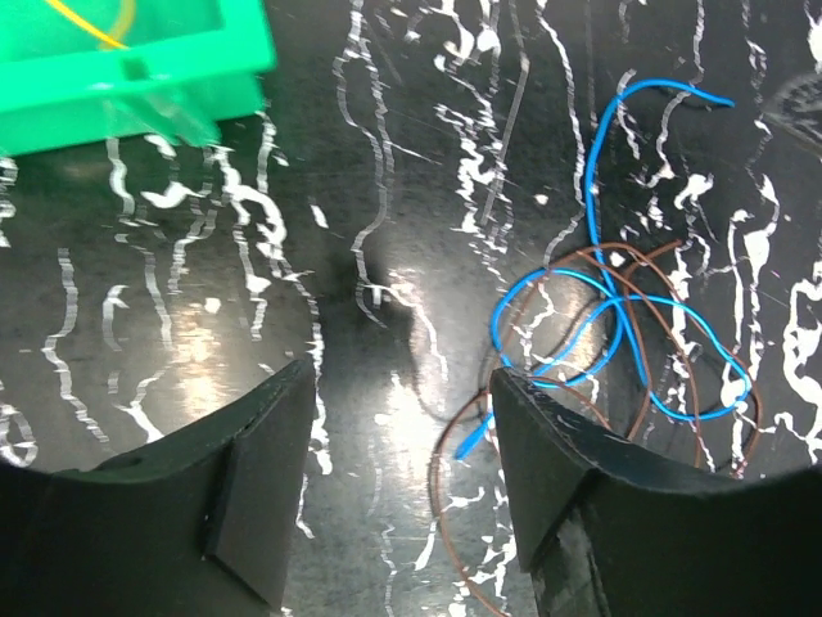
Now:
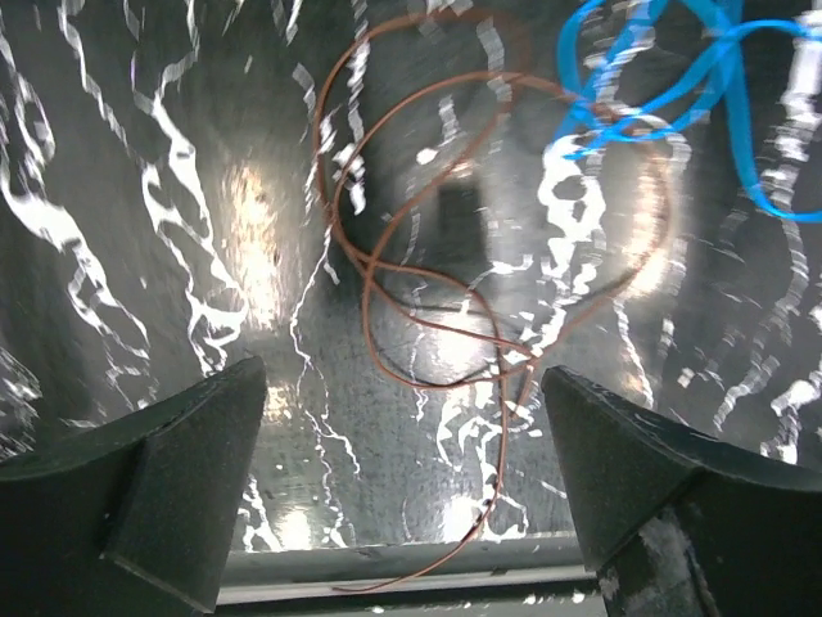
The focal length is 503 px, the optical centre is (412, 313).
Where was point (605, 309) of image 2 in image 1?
hidden
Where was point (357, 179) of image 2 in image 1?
[323, 446]
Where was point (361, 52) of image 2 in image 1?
[318, 343]
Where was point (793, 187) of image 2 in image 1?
[689, 398]
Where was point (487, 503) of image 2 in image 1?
out of view
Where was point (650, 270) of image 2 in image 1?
hidden
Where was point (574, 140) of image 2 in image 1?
hidden
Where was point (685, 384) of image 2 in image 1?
hidden
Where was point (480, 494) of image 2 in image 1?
out of view
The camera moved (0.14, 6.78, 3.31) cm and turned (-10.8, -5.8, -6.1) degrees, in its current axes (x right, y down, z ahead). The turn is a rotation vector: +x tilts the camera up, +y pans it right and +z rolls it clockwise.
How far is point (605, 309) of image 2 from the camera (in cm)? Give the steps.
Match in image 1: hidden, so can't triangulate
Estimated depth ≈ 22.9 cm
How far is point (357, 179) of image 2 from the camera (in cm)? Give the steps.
Match in image 1: (323, 446)
Lens distortion: small
With the camera's turn undone = (323, 446) rotated by (10.8, 5.8, 6.1) degrees = (369, 340)
Disparity in y = 340 - 179 = 161 px
Pixels from centre = 340 - 313 = 27 px
Depth = (focal length × move down - pixels from centre × move ahead) / disparity = (503 × 6.78 - 27 × 3.31) / 161 = (3410.34 - 89.37) / 161 = 3320.97 / 161 = 20.6 cm
